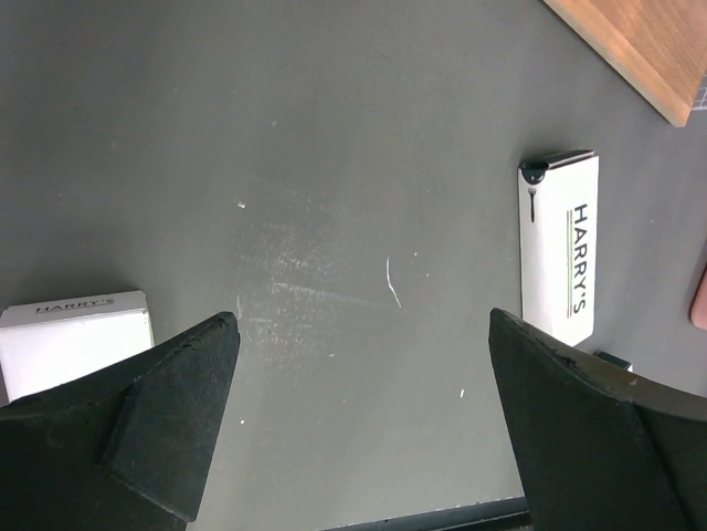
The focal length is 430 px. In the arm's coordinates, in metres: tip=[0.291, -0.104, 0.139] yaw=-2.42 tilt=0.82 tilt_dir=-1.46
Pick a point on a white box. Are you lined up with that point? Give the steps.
White box: pixel (558, 185)
Spot straight below the gripper: (253, 259)
Error right in the picture ≈ 0.225 m
Error up in the picture ≈ 0.038 m
Picture right, in the arm's axes = (cos(yaw), sin(yaw)) = (cos(-2.42), sin(-2.42)) = (-0.751, -0.661)
Picture up, in the arm's axes = (-sin(yaw), cos(yaw)) = (0.661, -0.751)
Move = error right · picture right + error up · picture up = 0.225 · (-0.751, -0.661) + 0.038 · (0.661, -0.751) = (-0.144, -0.177) m
Target = tip + move = (0.291, -0.104) + (-0.144, -0.177) = (0.147, -0.281) m
Distance to move = √((-0.144)² + (-0.177)²) = 0.228 m
Lined up (within 0.02 m)? 0.228 ≥ 0.02, so no
